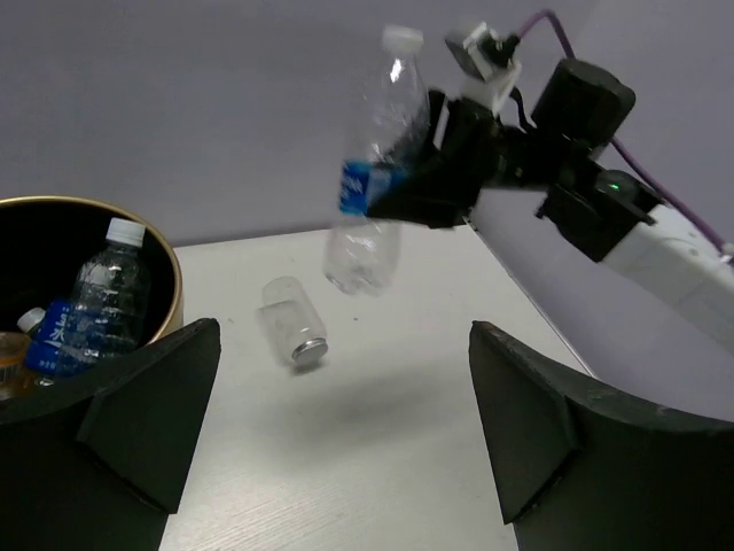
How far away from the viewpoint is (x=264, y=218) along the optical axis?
2.659 ft

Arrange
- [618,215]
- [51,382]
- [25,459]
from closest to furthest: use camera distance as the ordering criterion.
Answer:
[25,459] → [618,215] → [51,382]

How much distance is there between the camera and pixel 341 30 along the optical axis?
0.612m

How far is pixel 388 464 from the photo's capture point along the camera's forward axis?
2.025ft

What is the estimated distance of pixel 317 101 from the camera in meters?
0.680

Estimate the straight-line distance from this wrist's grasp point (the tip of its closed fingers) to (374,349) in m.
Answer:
0.598

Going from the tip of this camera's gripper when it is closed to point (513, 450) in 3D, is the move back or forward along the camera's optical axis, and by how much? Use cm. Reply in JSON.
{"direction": "back", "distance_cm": 4.4}

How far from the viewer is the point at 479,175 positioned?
384mm

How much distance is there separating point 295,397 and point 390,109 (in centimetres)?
43.4

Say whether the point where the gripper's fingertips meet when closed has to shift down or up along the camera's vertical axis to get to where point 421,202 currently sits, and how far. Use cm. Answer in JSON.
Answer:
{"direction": "up", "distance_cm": 8.4}

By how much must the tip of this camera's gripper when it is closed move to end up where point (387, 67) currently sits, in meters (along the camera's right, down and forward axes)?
(0.028, -0.183, 0.200)

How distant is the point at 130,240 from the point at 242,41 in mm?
315

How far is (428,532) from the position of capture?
57.2 cm

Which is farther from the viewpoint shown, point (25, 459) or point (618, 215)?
point (618, 215)

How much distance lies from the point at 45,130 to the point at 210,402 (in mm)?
397

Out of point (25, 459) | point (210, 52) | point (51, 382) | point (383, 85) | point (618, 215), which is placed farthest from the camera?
point (210, 52)

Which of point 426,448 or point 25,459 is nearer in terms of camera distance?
point 25,459

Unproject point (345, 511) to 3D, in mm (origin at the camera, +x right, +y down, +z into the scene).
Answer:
(-16, 291, 562)

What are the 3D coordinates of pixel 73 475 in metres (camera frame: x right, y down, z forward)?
(-0.049, 0.034, 0.076)

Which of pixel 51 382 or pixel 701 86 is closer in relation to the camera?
pixel 51 382

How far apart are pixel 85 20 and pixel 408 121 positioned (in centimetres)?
38.1

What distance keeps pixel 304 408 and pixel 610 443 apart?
60.8cm

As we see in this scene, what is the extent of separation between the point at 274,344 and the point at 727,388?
71.1 cm

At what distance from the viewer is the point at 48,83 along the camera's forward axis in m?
0.505

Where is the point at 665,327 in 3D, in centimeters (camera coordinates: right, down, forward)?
(52.5, 8.2, 76.0)

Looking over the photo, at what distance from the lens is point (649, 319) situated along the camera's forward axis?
2.561ft

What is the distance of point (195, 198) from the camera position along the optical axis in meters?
0.712
